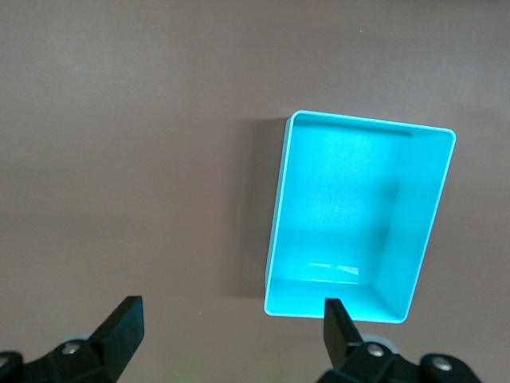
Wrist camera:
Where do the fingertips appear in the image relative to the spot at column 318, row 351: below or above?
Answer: above
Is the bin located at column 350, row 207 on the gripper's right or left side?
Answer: right
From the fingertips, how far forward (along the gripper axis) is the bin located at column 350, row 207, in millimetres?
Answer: approximately 390 mm
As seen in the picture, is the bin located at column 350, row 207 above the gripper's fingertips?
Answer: yes
